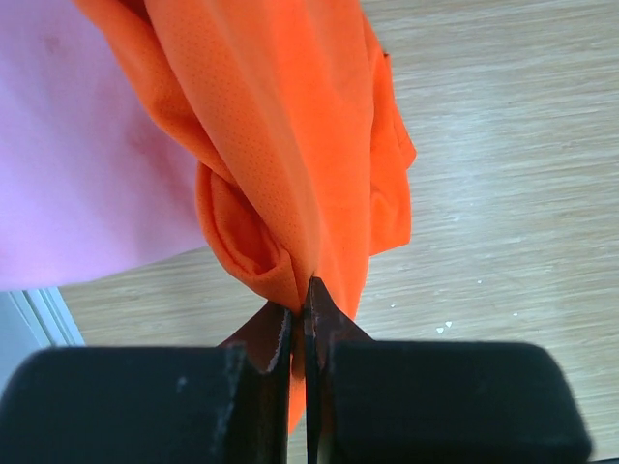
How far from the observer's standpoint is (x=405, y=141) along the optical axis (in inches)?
10.26

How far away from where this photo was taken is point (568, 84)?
0.270 m

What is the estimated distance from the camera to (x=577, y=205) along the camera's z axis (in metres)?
0.315

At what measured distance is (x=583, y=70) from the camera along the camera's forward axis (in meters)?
0.266

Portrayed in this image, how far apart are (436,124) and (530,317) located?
0.731 ft

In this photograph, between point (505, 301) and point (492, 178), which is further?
point (505, 301)

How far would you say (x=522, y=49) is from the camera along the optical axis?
257 mm

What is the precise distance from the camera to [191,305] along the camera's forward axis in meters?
0.332

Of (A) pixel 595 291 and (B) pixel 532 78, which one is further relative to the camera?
(A) pixel 595 291

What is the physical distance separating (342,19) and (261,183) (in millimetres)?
119

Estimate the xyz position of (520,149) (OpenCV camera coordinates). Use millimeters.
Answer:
(162, -65, 289)

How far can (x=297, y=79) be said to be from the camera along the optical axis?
0.185m

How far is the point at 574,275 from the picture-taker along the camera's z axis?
0.348m

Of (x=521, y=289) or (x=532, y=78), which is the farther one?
(x=521, y=289)

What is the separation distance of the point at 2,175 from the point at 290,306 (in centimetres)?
19.0

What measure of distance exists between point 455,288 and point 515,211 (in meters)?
0.085

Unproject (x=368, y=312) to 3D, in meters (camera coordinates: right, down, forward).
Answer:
(0.053, 0.072, 0.350)

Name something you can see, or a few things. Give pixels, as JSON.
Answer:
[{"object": "pink t-shirt", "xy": [77, 164]}, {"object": "orange t-shirt", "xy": [290, 116]}]
